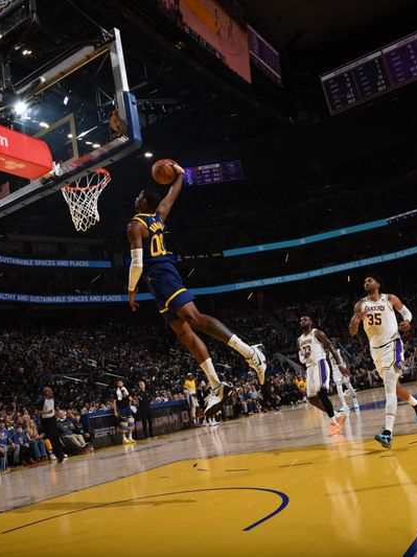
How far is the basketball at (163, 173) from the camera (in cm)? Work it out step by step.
Endpoints: (164, 158), (164, 185)
Real span ~ 26.8 cm
Span in pixels = 185 - 158 = 27 px
Focal length ~ 530 px
Depth = focal length * real span / span in pixels = 530 * 26.8 / 27 = 526.1 cm
